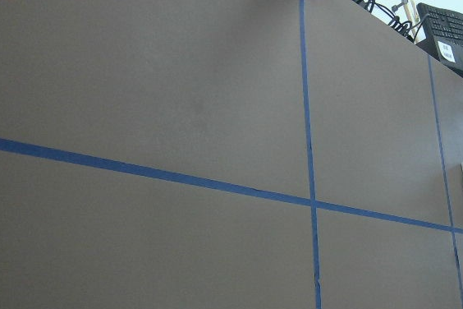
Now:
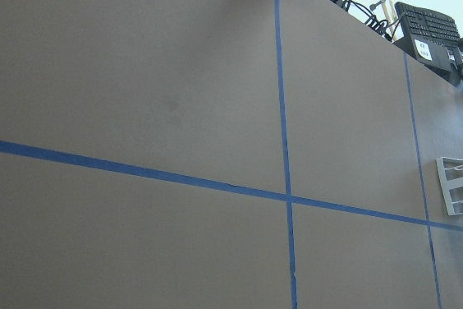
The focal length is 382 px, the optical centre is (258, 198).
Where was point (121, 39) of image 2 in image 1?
[147, 41]
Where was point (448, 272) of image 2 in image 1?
out of view
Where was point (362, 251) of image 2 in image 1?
[386, 258]
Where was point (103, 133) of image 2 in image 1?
[130, 136]
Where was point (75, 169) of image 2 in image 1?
[101, 173]
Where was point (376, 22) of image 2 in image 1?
[399, 24]
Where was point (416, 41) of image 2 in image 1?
[439, 43]
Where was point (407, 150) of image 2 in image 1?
[431, 154]
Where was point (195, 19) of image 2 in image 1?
[221, 20]
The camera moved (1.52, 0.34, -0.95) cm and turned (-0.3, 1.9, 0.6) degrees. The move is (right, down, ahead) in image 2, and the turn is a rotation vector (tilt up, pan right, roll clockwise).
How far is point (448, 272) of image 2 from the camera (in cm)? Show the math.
Match in image 1: out of view, so can't triangulate
Depth ≈ 78.8 cm
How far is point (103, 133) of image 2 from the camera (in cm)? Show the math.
Match in image 1: (130, 136)
Lens distortion: small
Corrected for the turn = (130, 136) rotated by (0.3, -1.9, -0.6) degrees = (115, 135)
Parallax in x = 115 − 103 = 12 px
Pixels from centre = 115 − 258 = -143 px
Depth = (focal length × move right − pixels from centre × move ahead) ÷ parallax = (382 × 1.52 − (-143) × (-0.95)) ÷ 12 = (580.64 − 135.85) ÷ 12 = 444.79 ÷ 12 = 37.1 cm
